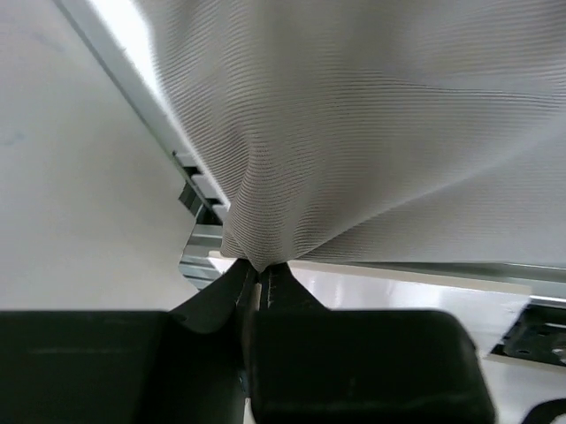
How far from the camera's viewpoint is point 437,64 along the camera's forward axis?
0.11m

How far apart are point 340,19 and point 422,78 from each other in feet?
0.11

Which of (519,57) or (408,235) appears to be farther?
(408,235)

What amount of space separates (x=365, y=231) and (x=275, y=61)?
0.277 ft

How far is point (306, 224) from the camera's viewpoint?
0.458 ft

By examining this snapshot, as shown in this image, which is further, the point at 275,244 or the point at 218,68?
the point at 275,244

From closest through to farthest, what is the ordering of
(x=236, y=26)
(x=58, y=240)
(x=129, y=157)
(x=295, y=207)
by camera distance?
(x=236, y=26), (x=295, y=207), (x=58, y=240), (x=129, y=157)

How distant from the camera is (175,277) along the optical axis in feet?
0.87

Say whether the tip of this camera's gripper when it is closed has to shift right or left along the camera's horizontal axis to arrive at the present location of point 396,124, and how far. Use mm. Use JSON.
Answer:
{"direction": "right", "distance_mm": 48}

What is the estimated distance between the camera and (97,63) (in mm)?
180

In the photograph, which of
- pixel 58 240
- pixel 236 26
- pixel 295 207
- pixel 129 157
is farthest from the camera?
pixel 129 157

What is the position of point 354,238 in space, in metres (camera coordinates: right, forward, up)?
(0.035, 0.158, -0.010)

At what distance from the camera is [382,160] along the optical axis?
0.13 metres

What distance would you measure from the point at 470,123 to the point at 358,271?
0.11 metres

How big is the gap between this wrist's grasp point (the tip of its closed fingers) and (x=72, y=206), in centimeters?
10.6

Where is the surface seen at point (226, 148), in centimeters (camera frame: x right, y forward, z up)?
(-1.8, 12.8, 2.5)

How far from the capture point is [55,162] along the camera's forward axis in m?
0.17

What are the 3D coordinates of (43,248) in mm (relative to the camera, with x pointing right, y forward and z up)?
(-113, 166, -16)

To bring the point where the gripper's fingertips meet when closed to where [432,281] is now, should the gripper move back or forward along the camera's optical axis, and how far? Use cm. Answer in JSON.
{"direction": "forward", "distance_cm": 4.1}

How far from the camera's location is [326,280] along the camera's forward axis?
0.721 feet

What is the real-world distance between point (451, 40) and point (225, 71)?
0.07 meters

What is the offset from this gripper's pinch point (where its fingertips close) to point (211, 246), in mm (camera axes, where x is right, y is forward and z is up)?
(-42, 109, -7)

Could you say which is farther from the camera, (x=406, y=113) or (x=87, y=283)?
(x=87, y=283)

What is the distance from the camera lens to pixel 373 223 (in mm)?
156

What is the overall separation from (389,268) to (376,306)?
4.7cm

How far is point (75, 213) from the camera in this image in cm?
18.1

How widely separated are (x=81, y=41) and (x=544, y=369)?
0.37 m
